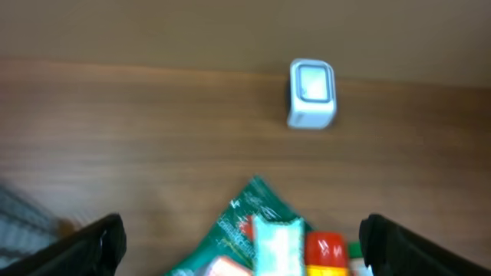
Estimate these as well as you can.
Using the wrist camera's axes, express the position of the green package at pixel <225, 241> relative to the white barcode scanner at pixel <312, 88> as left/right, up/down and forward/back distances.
left 6.5 in, down 10.3 in, back 4.5 in
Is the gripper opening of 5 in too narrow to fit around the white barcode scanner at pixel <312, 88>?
no
